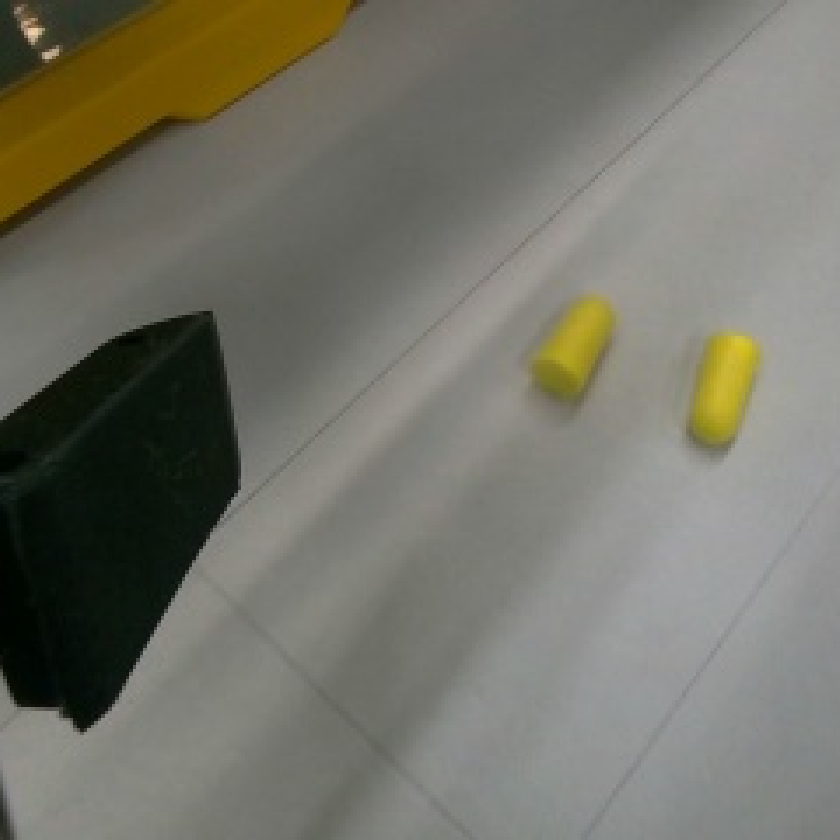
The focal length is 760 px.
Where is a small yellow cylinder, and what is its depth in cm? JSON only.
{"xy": [561, 365], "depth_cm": 16.3}
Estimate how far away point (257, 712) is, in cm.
13.9
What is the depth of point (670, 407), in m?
0.172
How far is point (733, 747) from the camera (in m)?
0.141
